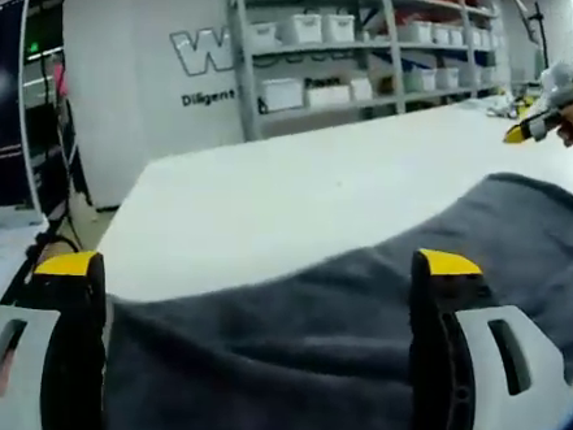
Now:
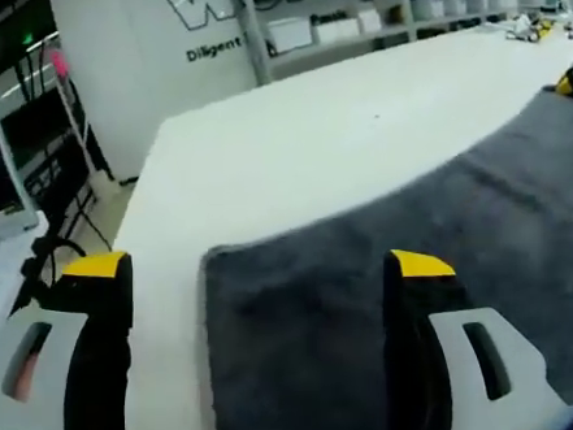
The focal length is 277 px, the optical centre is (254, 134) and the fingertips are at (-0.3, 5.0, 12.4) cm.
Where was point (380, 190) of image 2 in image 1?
[333, 247]
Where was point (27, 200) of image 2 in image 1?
[37, 203]
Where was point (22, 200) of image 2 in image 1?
[34, 202]
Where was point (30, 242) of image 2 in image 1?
[34, 234]
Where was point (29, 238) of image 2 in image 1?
[33, 231]
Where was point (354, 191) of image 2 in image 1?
[312, 247]
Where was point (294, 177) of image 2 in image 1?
[259, 228]
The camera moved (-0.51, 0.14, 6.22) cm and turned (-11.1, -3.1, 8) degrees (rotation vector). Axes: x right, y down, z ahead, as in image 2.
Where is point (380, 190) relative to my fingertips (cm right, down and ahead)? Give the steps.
Match in image 1: (333, 247)
Lens distortion: too large to triangulate
Depth ≈ 29.2 cm
Right of the camera ≈ 14.5 cm
Down from the camera ≈ 6.5 cm
From the fingertips = (right, down, depth) − fingertips = (14.5, 6.5, 29.2) − (-0.3, 5.0, 12.4) = (14.8, 1.5, 16.8) cm
Between the fingers? no
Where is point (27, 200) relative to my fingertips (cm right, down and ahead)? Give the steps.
Match in image 1: (37, 203)
Lens distortion: too large to triangulate
Depth ≈ 15.1 cm
Right of the camera ≈ -17.0 cm
Down from the camera ≈ 5.0 cm
From the fingertips = (right, down, depth) − fingertips = (-17.0, 5.0, 15.1) − (-0.3, 5.0, 12.4) = (-16.7, 0.0, 2.7) cm
Between the fingers? no
